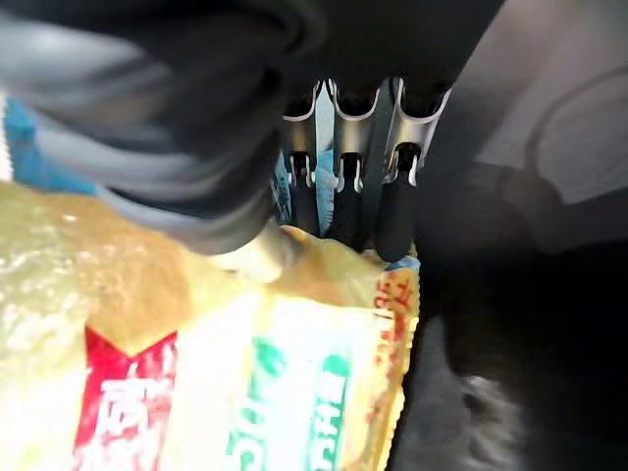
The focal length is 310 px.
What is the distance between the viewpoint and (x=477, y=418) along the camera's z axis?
108 mm

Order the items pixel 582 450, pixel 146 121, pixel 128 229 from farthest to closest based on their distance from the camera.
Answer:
1. pixel 582 450
2. pixel 128 229
3. pixel 146 121

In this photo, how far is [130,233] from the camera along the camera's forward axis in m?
0.095

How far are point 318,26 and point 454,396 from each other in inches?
4.75

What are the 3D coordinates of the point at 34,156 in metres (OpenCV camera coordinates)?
(-0.086, -0.031, 0.101)

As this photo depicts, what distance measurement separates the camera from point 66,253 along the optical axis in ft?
0.299

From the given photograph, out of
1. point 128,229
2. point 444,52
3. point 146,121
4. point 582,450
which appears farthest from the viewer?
point 582,450

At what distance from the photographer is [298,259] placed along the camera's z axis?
9.5 cm

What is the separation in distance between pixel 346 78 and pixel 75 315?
0.313 feet

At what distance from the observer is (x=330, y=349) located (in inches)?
3.50

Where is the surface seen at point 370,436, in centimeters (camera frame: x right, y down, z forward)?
(2.0, 5.2, 8.8)

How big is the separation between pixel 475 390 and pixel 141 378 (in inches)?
4.35

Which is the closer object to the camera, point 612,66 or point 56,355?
point 56,355

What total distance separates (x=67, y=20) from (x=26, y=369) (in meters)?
0.087

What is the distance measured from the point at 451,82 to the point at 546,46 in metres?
0.157

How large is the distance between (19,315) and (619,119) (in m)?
0.288

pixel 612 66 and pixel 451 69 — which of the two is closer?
pixel 451 69

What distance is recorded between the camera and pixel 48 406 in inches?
3.11

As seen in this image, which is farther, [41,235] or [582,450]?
[582,450]

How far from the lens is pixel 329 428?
8.6 cm

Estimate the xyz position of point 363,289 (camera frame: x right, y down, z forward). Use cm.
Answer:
(2.0, 1.2, 9.6)

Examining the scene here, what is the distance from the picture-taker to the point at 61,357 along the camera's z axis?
0.083m

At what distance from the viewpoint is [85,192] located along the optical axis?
10.1cm
